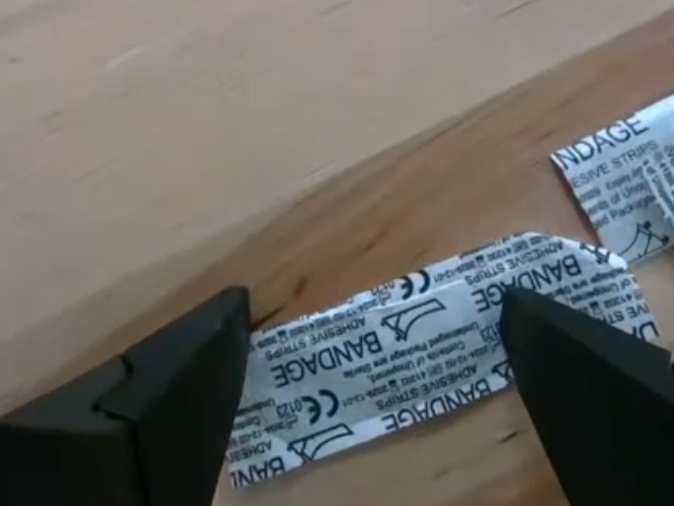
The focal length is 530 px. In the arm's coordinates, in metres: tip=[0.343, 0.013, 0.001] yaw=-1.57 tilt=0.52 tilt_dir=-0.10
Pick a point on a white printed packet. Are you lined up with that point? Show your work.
White printed packet: at (385, 361)
Where the gripper would land: (375, 313)
Error right in the picture ≈ 0.001 m
Error up in the picture ≈ -0.009 m
Picture right, in the arm's axes = (cos(yaw), sin(yaw)) = (cos(-1.57), sin(-1.57)) = (0.001, -1.000)
Picture up, in the arm's axes = (-sin(yaw), cos(yaw)) = (1.000, 0.001)
Move = error right · picture right + error up · picture up = 0.001 · (0.001, -1.000) + (-0.009) · (1.000, 0.001) = (-0.009, -0.001) m
Goal = tip + move = (0.343, 0.013) + (-0.009, -0.001) = (0.334, 0.012) m
Distance to move = √((-0.009)² + (-0.001)²) = 0.009 m
Lined up (within 0.02 m)? 0.009 < 0.02, so yes
